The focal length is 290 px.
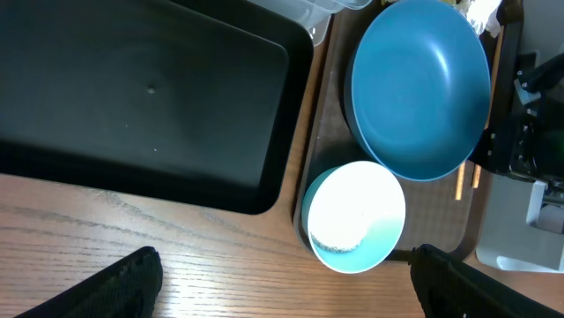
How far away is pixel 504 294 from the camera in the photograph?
61mm

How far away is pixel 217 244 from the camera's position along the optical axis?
296mm

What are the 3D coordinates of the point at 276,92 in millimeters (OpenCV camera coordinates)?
(-9, -71, 305)

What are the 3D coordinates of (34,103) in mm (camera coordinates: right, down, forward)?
(-208, -46, 236)

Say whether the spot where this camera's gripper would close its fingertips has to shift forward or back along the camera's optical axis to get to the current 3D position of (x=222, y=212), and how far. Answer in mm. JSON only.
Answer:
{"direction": "forward", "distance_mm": 199}

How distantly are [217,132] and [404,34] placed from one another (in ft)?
0.82

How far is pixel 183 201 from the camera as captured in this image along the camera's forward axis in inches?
10.34

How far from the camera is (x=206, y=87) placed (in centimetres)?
28.1

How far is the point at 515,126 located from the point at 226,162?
11.85 inches

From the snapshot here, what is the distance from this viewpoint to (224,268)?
0.30 m

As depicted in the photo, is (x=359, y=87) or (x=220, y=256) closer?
(x=220, y=256)

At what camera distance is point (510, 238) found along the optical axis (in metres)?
0.39

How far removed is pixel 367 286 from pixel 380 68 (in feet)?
0.90

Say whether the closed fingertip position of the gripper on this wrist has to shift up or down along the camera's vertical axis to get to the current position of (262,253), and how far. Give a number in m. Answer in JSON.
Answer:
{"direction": "down", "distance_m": 0.070}

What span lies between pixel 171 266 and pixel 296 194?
0.15 m

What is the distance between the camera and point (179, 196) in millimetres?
276

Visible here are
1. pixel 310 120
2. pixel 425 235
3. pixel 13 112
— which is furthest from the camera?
pixel 425 235

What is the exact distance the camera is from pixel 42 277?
9.69 inches

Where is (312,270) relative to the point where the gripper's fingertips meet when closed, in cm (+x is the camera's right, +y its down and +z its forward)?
(3.4, 9.7, 24.1)

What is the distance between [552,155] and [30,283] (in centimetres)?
49.6

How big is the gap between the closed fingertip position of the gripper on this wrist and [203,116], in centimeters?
21.7

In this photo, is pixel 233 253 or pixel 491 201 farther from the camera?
pixel 491 201

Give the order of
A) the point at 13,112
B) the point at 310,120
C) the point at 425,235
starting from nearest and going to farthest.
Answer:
1. the point at 13,112
2. the point at 310,120
3. the point at 425,235

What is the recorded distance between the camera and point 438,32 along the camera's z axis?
1.130 ft

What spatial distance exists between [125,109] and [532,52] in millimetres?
536

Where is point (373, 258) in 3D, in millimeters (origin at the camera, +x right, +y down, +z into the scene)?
(98, 109, 315)

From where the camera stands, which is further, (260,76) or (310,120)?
(310,120)
